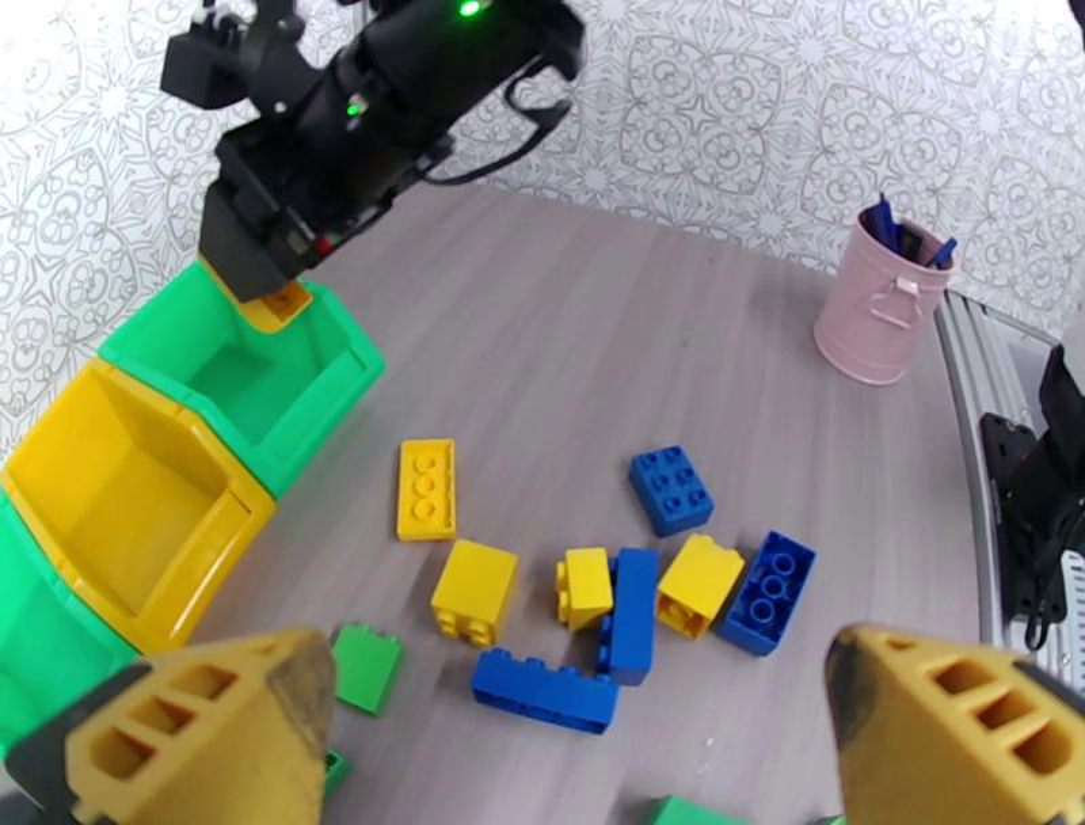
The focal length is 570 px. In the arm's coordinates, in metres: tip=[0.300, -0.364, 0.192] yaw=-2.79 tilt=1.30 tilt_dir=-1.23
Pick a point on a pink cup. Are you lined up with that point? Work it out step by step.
Pink cup: pixel (882, 305)
Spot straight below the gripper: (551, 784)
Offset right in the picture: about 0.236 m
Offset up in the picture: about 0.279 m
Picture right, in the arm's axes = (cos(yaw), sin(yaw)) = (cos(-2.79), sin(-2.79)) = (-0.939, -0.344)
Picture up, in the arm's axes = (-sin(yaw), cos(yaw)) = (0.344, -0.939)
Move = offset right * picture right + offset up * picture up = 0.236 * (-0.939, -0.344) + 0.279 * (0.344, -0.939) = (-0.126, -0.343) m
Target = tip + move = (0.300, -0.364) + (-0.126, -0.343) = (0.174, -0.707) m
Distance to move = sqrt((-0.126)^2 + (-0.343)^2) = 0.365 m
Lined up (within 0.02 m)? 0.365 >= 0.02, so no
